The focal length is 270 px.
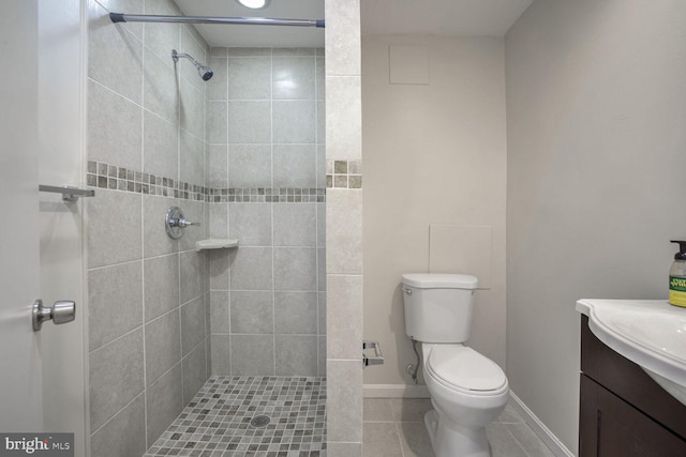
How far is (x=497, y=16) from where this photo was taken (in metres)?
1.68

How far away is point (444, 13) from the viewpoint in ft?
5.43

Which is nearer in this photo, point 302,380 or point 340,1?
point 340,1

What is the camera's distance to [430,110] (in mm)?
1835

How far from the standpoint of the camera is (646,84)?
0.99 m

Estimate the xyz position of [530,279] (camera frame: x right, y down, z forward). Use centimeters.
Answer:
(110, 30, 161)

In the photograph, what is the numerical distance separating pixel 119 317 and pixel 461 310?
1692 millimetres

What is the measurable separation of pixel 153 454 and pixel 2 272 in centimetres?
125

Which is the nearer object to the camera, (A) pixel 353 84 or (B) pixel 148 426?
(A) pixel 353 84

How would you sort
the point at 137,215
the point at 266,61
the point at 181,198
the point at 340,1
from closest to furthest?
the point at 340,1, the point at 137,215, the point at 181,198, the point at 266,61

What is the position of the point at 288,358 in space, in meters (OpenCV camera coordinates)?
(-0.37, 0.88, 1.85)

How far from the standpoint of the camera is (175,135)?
1494mm

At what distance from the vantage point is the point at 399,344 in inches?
73.4

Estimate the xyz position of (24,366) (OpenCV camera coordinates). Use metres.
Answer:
(-0.62, 0.27, 0.53)

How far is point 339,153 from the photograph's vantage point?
1034 millimetres

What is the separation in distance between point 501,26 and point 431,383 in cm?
217

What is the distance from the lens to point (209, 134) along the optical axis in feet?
6.01

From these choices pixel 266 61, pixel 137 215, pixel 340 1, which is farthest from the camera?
pixel 266 61

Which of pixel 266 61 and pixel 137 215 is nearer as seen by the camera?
pixel 137 215

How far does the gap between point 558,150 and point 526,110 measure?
0.39 meters

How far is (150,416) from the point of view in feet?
4.19

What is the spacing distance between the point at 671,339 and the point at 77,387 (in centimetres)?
178

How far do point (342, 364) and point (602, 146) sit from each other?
1.41m
